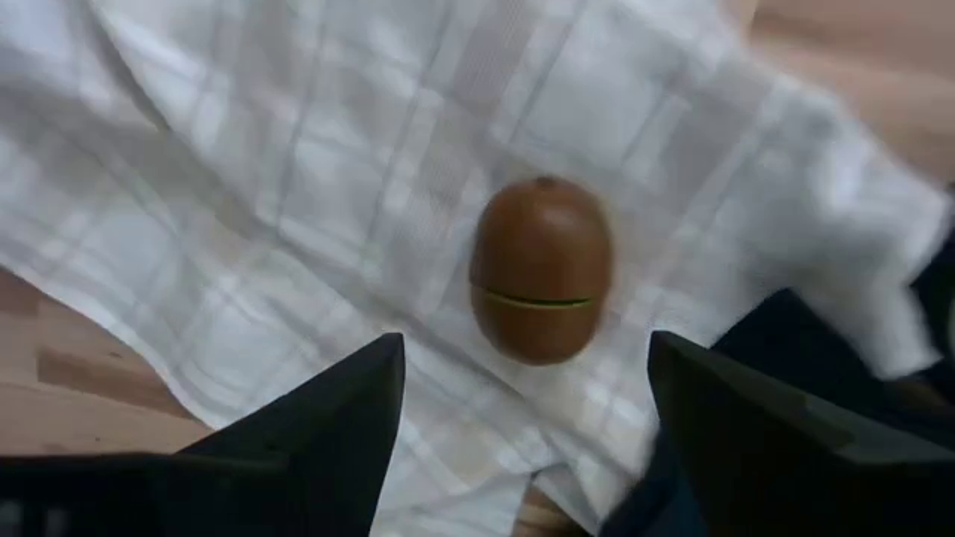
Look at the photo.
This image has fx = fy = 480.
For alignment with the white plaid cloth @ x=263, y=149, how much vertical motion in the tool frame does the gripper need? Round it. Offset is 3 centimetres up.
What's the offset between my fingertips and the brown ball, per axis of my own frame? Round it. It's 1 centimetre to the right, 0 centimetres up and 5 centimetres forward.
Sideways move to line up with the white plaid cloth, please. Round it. Best guess: 10 centimetres to the left.
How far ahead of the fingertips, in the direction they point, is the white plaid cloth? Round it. Approximately 10 centimetres.
